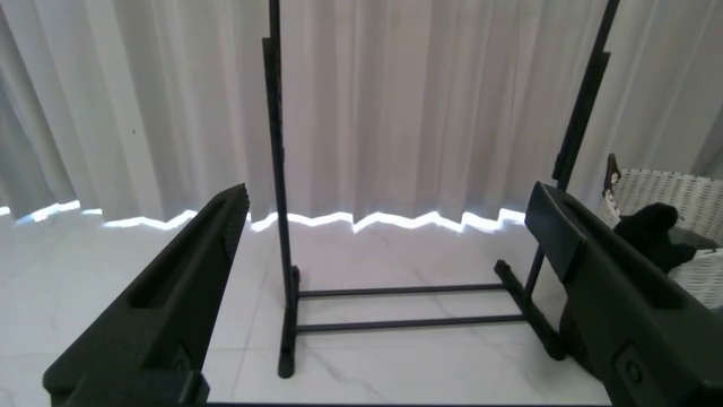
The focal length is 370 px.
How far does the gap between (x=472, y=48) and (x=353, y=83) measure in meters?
0.44

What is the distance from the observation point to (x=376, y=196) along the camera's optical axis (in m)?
1.53

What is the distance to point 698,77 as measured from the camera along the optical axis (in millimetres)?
1407

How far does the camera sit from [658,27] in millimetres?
1318

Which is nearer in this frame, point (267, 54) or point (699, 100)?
point (267, 54)

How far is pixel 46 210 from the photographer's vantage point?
4.765 feet

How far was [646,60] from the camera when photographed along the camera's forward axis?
1368 mm

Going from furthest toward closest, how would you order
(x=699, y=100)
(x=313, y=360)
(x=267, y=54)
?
1. (x=699, y=100)
2. (x=313, y=360)
3. (x=267, y=54)

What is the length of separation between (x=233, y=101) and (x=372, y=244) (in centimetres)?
72.7

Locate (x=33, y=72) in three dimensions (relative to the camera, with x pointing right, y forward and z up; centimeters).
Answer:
(-107.9, 120.7, 44.0)

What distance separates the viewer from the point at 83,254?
1.25m

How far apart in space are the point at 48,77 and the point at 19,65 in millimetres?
116

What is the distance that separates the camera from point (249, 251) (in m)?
1.33

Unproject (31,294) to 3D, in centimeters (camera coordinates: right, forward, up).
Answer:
(-97.0, 107.8, -26.2)

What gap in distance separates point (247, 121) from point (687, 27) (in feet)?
5.33

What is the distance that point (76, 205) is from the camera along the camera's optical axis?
1.47 metres

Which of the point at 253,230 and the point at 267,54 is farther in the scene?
the point at 253,230

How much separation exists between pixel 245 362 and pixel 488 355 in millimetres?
639

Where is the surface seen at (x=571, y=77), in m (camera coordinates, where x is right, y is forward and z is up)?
(0.795, 1.374, 0.482)

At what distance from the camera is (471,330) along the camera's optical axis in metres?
1.06

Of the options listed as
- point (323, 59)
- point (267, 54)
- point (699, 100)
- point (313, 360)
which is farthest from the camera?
point (699, 100)

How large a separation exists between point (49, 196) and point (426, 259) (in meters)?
1.51

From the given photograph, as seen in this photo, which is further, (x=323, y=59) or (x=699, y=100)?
(x=699, y=100)
